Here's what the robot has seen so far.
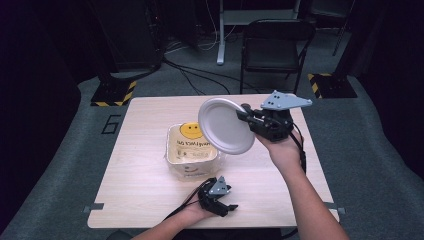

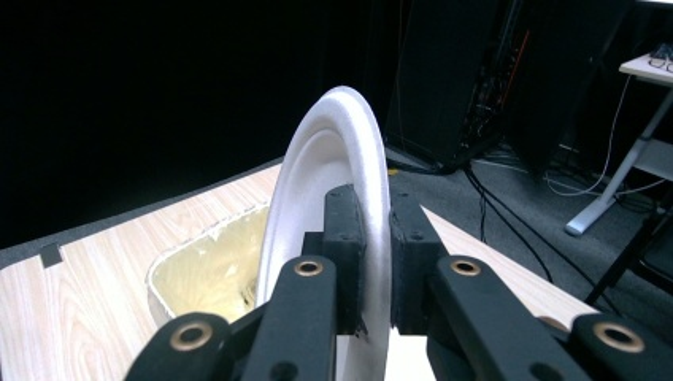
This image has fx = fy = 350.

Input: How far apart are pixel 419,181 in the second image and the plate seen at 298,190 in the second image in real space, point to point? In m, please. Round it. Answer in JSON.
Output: {"answer_m": 1.7}
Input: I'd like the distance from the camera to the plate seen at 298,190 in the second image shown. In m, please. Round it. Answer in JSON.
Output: {"answer_m": 0.2}
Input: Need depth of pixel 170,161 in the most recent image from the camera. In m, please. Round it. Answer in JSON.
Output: {"answer_m": 1.3}
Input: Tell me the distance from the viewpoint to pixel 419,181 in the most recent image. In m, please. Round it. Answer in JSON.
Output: {"answer_m": 1.9}
